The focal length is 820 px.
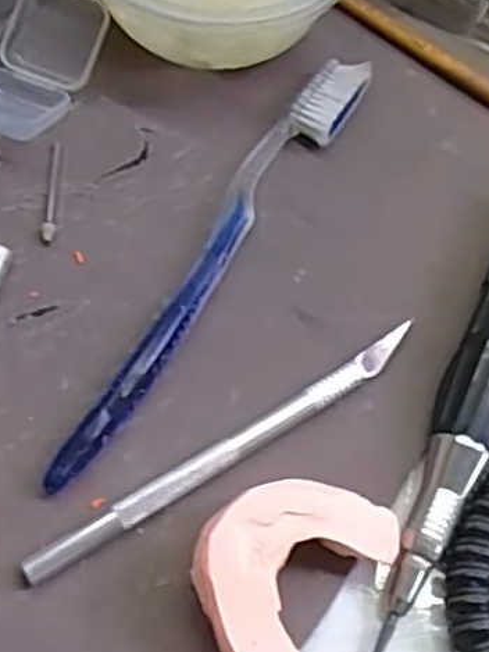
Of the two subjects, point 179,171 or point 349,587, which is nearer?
point 349,587

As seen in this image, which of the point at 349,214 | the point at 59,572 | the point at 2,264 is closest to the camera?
the point at 59,572

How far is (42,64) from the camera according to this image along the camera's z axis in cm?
30.9

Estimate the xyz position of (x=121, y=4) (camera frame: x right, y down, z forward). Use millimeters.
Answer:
(-42, -107, 284)

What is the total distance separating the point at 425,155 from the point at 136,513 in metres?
0.171

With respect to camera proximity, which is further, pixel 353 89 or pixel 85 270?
pixel 353 89

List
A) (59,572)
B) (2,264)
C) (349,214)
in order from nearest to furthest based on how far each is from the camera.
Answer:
(59,572), (2,264), (349,214)

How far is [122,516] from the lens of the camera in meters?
0.227

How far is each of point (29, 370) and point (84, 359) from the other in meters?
0.017

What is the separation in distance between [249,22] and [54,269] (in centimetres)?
10.6

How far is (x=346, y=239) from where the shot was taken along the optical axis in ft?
0.938

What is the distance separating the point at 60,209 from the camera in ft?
0.932

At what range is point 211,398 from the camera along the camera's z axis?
255 mm

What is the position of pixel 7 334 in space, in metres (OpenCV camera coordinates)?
(-0.075, 0.003, 0.258)

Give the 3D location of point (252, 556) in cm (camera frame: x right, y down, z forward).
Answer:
(0.2, 6.0, 20.7)

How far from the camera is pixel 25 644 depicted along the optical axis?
0.213 m

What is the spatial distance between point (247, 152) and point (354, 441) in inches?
4.39

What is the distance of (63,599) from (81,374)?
0.069 metres

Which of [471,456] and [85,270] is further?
[85,270]

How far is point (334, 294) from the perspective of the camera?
0.274m

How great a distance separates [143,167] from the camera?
0.294 meters

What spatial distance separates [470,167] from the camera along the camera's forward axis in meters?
0.307

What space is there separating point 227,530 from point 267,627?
0.026 meters
